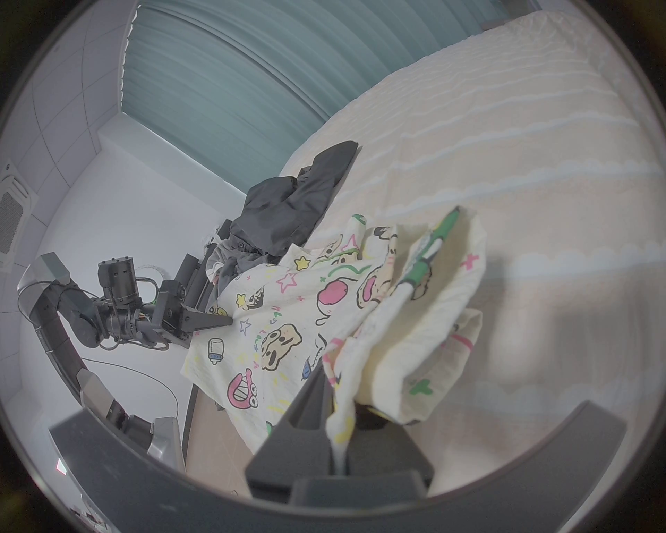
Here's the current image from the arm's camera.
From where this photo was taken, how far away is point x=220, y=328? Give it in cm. 20.8
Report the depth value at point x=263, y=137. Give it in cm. 148.6
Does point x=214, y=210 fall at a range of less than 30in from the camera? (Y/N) N
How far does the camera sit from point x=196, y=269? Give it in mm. 1869
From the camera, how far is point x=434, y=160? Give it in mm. 172
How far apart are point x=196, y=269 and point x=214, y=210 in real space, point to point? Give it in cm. 78.0
